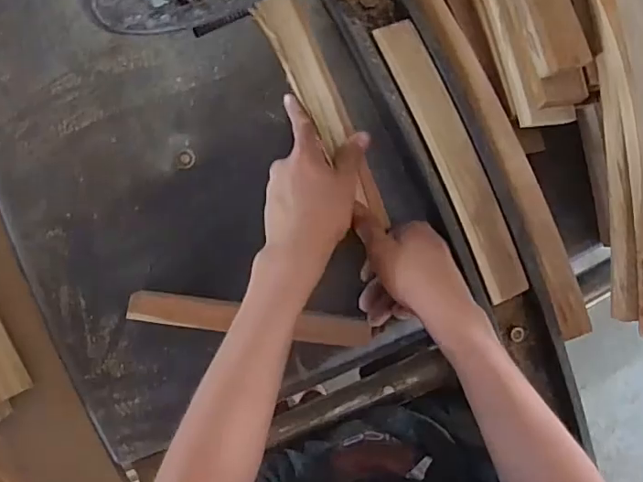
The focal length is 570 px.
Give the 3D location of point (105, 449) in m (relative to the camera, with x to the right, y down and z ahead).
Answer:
(-0.227, 0.220, 0.536)

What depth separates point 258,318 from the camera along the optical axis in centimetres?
42.2

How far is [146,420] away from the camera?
0.534 meters

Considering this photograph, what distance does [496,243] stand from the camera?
50.6cm

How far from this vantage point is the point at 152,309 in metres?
0.491

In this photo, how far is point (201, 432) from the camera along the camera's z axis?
38.4 cm

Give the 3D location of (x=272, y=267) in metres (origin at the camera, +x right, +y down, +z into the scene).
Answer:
(-0.039, 0.021, 0.445)

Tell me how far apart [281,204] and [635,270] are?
313mm

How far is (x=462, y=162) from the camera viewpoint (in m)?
0.503

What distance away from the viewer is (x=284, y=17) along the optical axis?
1.693ft

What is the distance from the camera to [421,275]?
0.458 metres

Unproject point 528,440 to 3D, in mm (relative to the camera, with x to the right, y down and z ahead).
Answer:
(167, 154, 405)

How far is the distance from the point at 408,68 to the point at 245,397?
0.321m

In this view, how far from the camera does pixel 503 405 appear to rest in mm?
419
